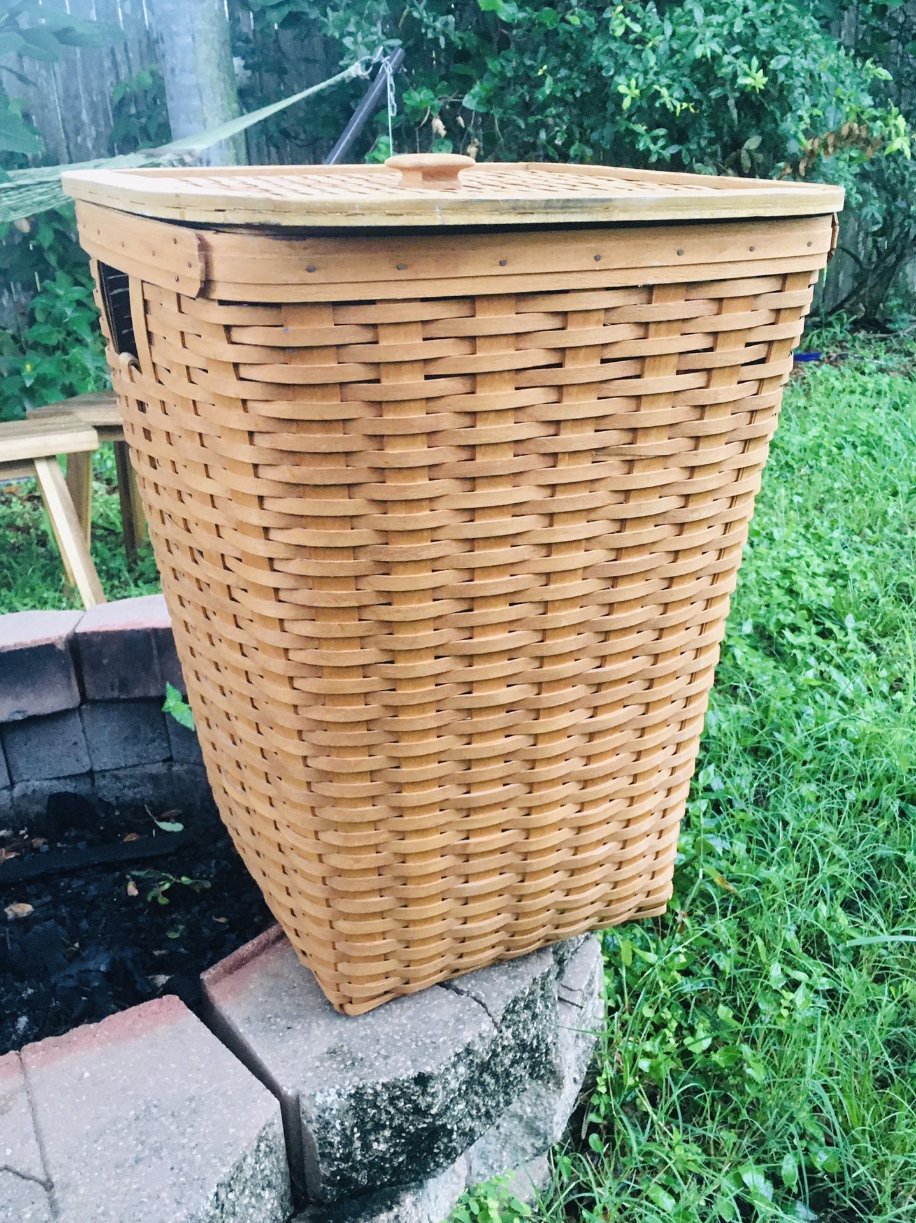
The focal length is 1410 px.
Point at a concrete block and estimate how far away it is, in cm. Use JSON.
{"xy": [385, 1063], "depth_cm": 103.9}
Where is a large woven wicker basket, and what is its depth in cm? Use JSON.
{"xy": [450, 519], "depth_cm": 91.1}
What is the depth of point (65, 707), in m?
1.377
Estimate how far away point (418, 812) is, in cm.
100.3
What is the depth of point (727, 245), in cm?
92.6
